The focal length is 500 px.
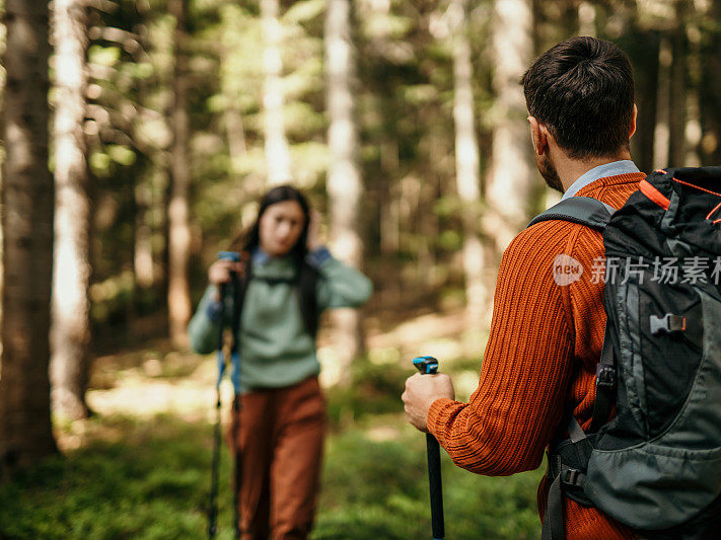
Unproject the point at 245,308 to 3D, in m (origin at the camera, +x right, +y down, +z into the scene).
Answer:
(-0.87, 0.29, 3.83)

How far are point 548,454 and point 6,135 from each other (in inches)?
232

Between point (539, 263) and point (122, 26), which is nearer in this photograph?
point (539, 263)

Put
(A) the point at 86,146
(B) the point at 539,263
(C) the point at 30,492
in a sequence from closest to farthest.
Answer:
(B) the point at 539,263
(C) the point at 30,492
(A) the point at 86,146

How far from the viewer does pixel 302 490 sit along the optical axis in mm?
3481

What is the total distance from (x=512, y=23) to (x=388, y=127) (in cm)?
922

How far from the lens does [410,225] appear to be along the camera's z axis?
94.1 feet

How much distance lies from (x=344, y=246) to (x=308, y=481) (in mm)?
6228

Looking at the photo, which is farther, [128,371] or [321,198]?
[321,198]

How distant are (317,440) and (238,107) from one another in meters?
16.3

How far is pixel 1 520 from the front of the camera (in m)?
4.39

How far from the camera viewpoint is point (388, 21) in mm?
11800

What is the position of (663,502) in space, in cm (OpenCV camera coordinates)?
(73, 56, 119)

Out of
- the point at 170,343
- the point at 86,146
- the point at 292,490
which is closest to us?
the point at 292,490

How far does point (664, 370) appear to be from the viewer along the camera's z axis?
1.19m

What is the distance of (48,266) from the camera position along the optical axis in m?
5.40

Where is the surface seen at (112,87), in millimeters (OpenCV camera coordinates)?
(-4815, -3541, 9881)

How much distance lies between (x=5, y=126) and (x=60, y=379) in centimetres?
454

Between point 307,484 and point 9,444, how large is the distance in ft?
11.7

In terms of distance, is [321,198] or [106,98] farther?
[321,198]

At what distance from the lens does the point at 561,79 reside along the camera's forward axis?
4.79 ft

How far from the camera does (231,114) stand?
19.4m

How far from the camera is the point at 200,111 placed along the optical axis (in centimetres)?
1959
